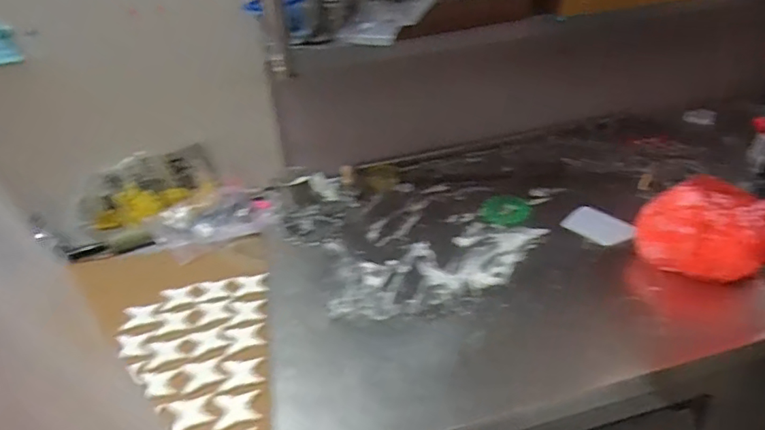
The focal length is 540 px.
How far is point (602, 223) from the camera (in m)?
1.12
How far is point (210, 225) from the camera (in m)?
1.20
